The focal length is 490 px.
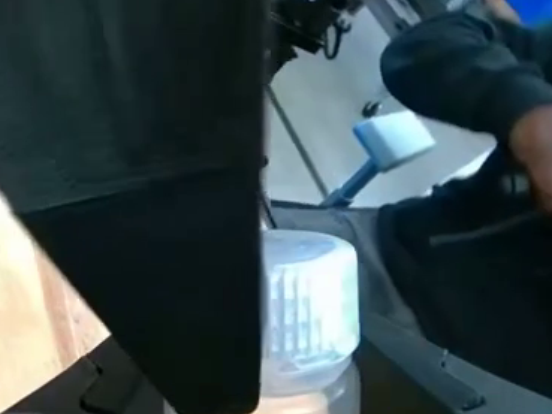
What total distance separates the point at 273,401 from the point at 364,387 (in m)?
0.016

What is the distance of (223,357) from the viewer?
2.52 inches

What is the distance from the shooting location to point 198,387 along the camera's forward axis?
0.066 m

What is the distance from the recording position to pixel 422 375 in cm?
7.0

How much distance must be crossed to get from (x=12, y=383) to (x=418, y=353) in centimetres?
17.2

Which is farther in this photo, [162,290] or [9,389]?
[9,389]

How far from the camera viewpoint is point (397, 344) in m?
0.081

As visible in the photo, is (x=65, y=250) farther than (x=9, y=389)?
No

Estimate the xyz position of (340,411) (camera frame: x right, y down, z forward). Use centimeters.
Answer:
(1.1, 3.5, 8.3)

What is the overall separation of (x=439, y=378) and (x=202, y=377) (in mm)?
32

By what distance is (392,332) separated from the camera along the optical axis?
0.284ft

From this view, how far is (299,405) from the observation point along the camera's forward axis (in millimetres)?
79

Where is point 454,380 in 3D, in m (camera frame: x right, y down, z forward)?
(0.024, 0.024, 0.069)

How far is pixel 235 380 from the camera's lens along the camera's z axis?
0.223 ft

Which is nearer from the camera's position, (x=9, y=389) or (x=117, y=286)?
(x=117, y=286)

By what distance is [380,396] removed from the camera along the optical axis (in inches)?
3.08

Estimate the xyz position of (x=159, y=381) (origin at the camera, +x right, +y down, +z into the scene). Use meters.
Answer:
(-0.016, 0.023, 0.062)

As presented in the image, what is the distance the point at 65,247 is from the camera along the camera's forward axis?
0.048 metres

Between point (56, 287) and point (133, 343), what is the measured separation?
185mm

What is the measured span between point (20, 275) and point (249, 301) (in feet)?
0.617

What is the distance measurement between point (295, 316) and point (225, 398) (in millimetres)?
17
